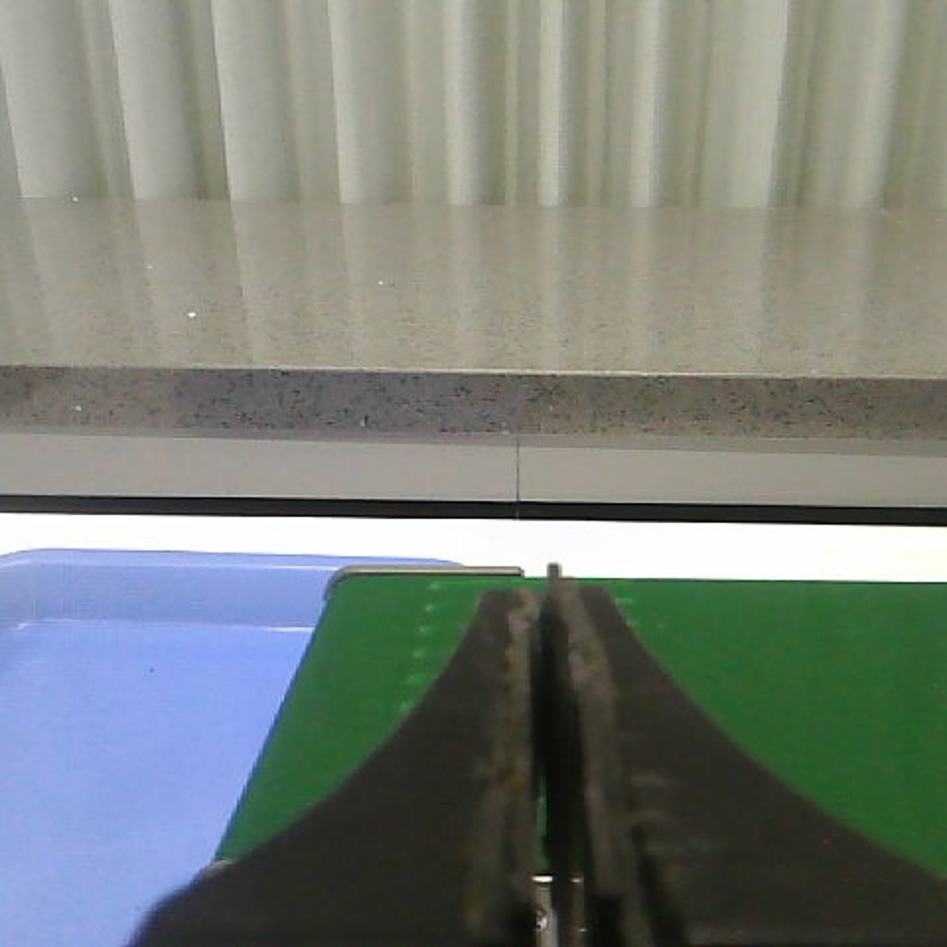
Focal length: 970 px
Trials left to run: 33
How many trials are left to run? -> 33 trials
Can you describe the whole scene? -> A dark, blurry gripper with its jaws together points into the scene from the bottom, over a flat green surface. To the left is a shallow blue tray that looks empty. Behind a white surface, there is a shiny speckled stone ledge with pale pleated curtains hanging at the back.
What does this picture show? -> A dark gripper is held closed in front of a green surface and a blue tray, with a speckled stone ledge and pale curtains behind them.
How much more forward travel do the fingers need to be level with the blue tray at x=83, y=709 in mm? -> 253 millimetres.
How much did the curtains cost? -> The photo can't tell.
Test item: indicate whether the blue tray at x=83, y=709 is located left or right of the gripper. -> Left.
